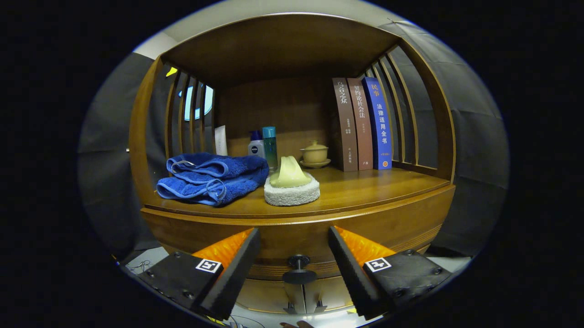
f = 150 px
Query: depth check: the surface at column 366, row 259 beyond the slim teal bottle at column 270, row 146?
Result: no
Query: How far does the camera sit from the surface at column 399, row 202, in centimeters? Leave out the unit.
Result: 14.4
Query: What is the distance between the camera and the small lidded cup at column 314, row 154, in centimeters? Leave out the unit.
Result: 39.1
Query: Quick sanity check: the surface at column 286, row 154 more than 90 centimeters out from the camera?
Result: no
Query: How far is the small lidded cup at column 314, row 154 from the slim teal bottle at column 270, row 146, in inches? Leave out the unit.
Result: 4.9
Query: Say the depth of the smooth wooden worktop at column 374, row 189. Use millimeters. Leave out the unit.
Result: 194
